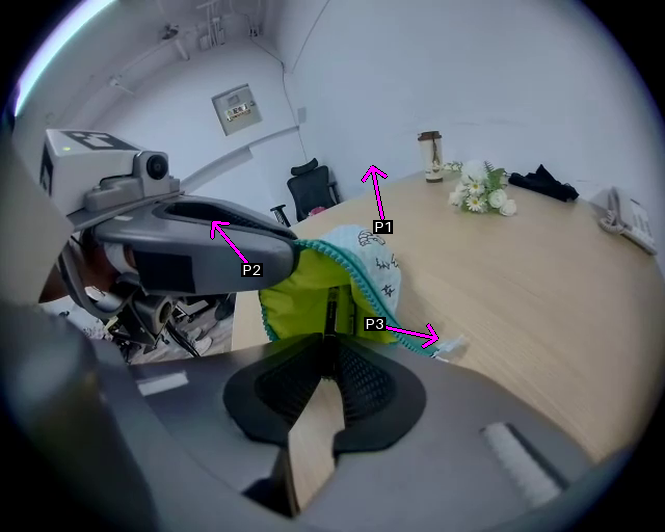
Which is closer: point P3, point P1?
Point P3.

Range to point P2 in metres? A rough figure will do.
0.07 m.

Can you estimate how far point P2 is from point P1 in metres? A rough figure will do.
1.38 m.

